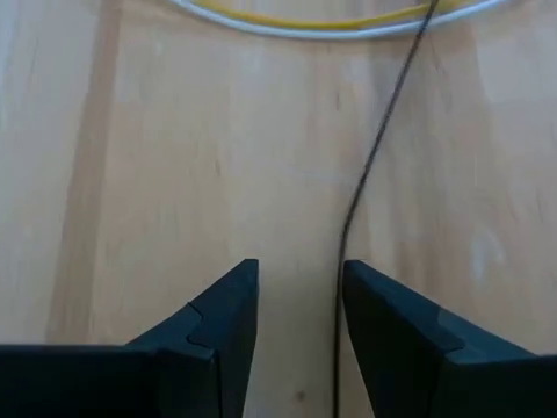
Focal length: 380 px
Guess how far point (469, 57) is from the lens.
13.1 cm

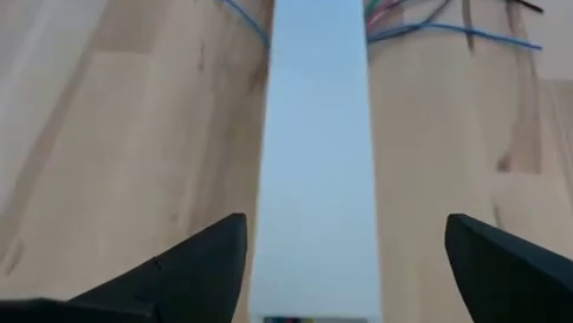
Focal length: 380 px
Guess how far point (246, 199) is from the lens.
21.6 cm

